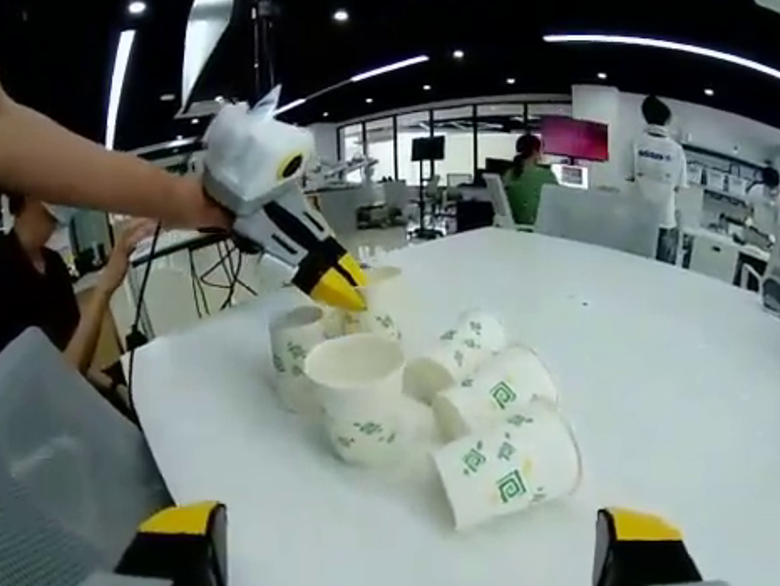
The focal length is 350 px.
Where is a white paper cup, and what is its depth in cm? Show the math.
Location: (352, 370)
Opposite edges: (353, 335), (355, 462)
Apparent span = √((355 - 353)² + (462 - 335)²) = 127 px
Physical span ≈ 9.8 cm
Depth = focal length × physical span / apparent span = 350 × 9.8 / 127 = 27.0 cm
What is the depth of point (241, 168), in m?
0.217
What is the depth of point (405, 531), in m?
0.210
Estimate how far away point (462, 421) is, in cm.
24.6
